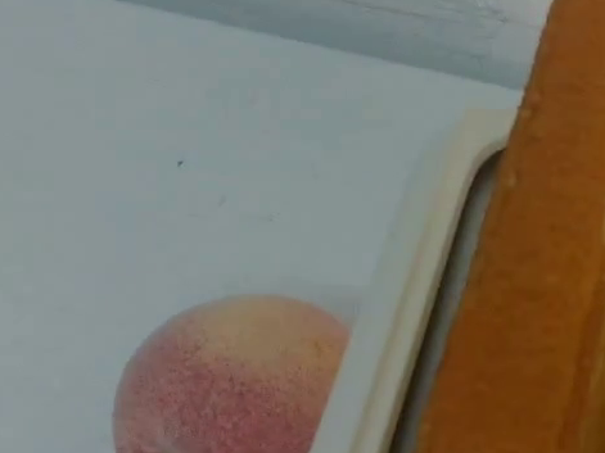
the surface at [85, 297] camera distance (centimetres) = 49
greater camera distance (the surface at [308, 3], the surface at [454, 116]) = surface at [308, 3]
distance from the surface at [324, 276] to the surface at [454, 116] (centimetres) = 10
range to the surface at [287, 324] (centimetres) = 36
